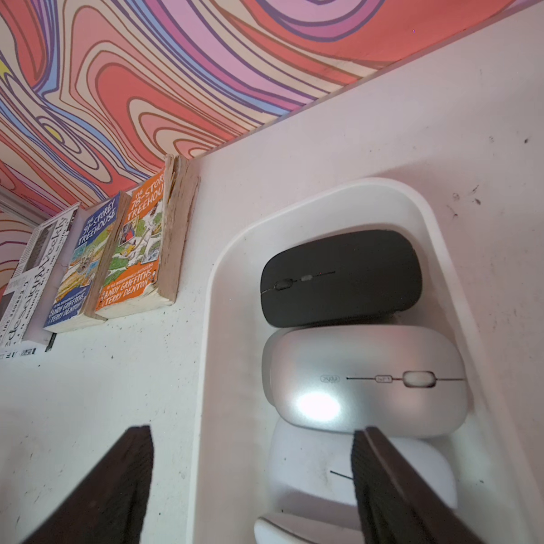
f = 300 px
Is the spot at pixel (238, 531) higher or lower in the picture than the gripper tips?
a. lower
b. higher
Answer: a
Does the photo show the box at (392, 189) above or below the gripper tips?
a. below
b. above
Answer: b
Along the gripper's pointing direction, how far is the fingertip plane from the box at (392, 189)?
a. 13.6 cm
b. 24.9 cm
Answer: a
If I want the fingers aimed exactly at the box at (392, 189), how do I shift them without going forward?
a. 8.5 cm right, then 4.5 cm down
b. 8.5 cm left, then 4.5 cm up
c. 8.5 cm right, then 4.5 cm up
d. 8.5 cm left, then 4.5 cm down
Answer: c
